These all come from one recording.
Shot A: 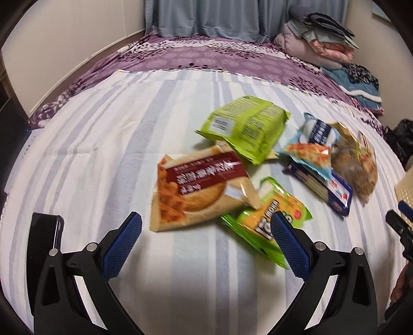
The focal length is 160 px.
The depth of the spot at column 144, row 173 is 17.8 centimetres.
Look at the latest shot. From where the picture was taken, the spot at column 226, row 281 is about 11.6 centimetres away.
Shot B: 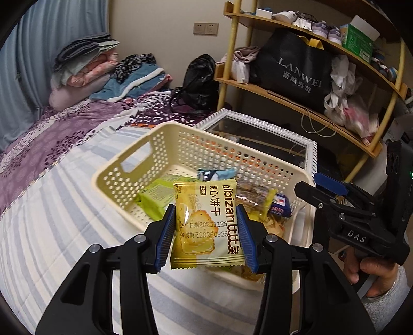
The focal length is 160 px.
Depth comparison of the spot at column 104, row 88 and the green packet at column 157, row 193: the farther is the spot at column 104, row 88.
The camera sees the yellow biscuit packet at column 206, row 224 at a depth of 11.0 centimetres.
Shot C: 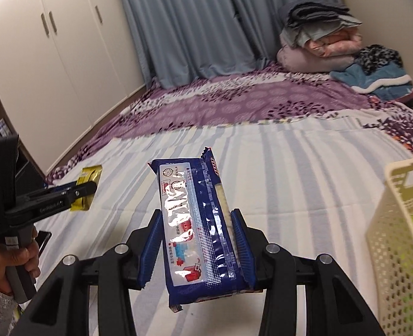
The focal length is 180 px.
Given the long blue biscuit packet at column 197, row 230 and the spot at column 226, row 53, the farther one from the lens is the spot at column 226, row 53.
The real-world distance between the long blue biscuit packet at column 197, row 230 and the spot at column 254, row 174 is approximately 26.2 centimetres.
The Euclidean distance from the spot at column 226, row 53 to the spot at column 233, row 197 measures 133.5 centimetres.
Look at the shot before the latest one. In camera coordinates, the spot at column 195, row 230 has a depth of 10.7 centimetres.
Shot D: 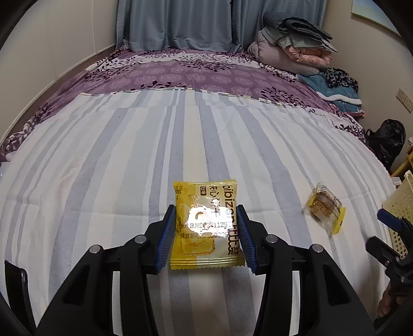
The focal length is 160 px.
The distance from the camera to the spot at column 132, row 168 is 19.7 centimetres.
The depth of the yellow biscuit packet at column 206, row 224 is 10.9 centimetres.
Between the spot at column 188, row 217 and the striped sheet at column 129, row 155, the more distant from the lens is the striped sheet at column 129, row 155.
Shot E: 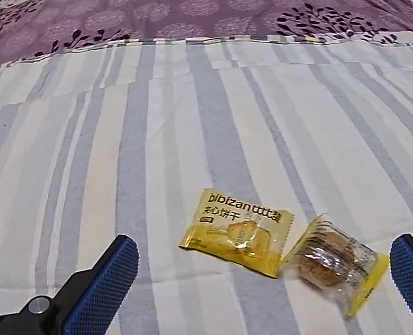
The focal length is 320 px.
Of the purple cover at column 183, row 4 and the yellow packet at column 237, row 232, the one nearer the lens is the yellow packet.
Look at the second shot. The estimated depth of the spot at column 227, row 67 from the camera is 55.6 centimetres.
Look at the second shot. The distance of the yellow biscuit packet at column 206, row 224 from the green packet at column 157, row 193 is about 12.3 centimetres.
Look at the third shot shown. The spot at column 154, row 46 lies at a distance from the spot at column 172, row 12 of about 34.5 centimetres.
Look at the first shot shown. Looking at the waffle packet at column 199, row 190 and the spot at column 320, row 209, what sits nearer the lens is the waffle packet at column 199, row 190.
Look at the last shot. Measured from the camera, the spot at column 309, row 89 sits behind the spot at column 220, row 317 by 17.0 centimetres.
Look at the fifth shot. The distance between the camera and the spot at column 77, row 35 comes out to 61.3 centimetres.
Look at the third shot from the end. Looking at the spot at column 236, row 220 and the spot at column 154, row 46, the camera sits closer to the spot at column 236, row 220.
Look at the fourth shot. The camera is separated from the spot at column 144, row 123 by 27.3 centimetres.
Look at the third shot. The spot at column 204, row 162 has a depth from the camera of 13.4 centimetres.
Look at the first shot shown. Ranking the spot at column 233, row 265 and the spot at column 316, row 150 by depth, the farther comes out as the spot at column 316, row 150.
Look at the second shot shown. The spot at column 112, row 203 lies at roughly 15.8 centimetres from the camera.
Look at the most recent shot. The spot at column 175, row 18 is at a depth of 64.1 centimetres.
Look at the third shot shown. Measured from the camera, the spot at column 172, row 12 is 106.1 centimetres away.
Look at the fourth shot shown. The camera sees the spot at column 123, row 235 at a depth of 13.8 centimetres.
